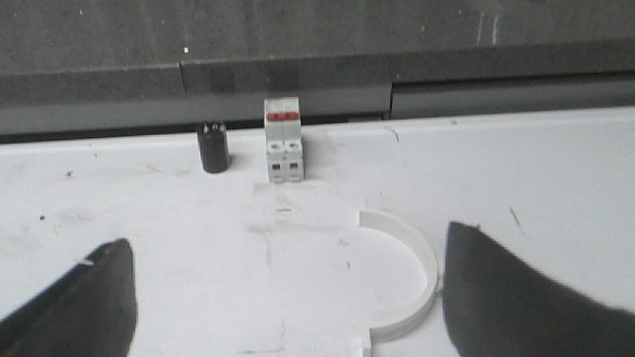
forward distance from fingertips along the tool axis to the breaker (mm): 388
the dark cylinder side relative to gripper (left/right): left
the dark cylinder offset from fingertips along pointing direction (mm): 398
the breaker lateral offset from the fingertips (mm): left: 6
